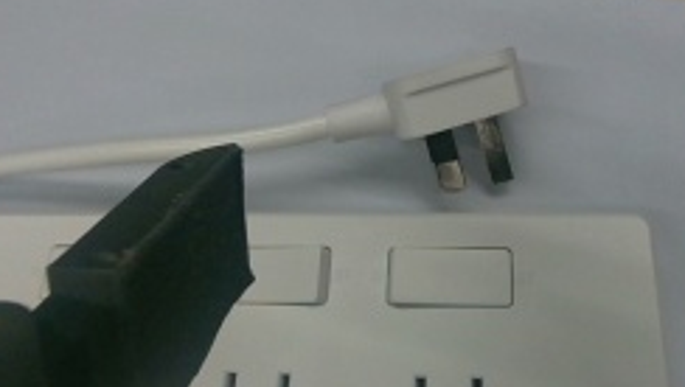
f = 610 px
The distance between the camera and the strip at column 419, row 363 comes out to 14.1 centimeters.
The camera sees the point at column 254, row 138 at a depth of 16.9 centimeters.
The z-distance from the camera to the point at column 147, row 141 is 17.6 centimeters.
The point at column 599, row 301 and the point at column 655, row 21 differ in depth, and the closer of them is the point at column 599, row 301.
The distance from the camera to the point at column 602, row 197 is 16.7 centimeters.
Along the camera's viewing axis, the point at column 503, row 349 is 13.8 centimeters out.
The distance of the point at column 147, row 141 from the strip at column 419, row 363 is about 9.5 centimeters.
